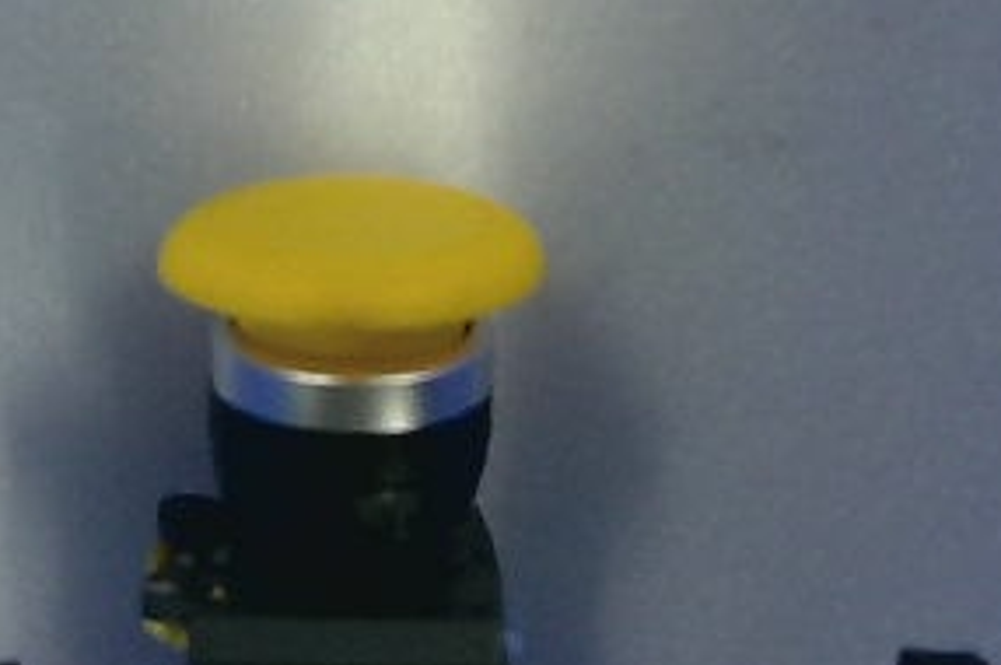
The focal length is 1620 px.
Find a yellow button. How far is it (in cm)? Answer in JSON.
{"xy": [337, 271], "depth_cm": 17.1}
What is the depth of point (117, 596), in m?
0.21
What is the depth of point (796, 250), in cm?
19.9
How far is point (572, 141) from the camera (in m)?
0.20
